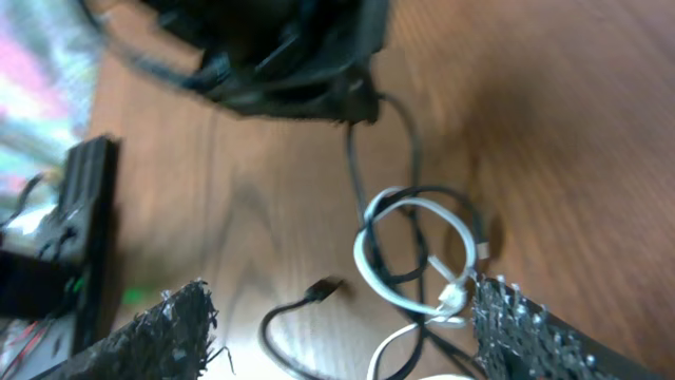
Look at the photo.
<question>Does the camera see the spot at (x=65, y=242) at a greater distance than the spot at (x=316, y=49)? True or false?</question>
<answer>True.</answer>
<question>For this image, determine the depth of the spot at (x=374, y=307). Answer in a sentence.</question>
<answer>The depth is 28.0 cm.</answer>
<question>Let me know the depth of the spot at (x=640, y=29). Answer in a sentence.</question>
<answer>The camera is 32.9 cm from the spot at (x=640, y=29).</answer>
